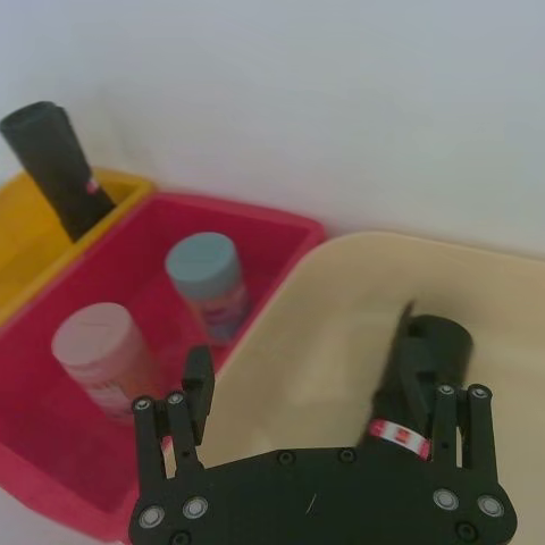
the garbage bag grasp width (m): 0.05
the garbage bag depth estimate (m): 0.35
